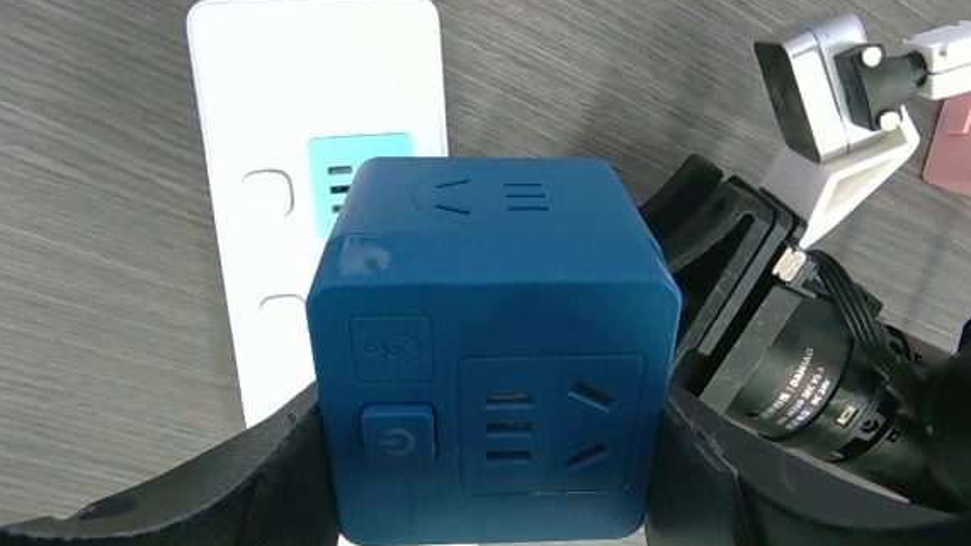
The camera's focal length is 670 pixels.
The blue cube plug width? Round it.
Approximately 6 cm
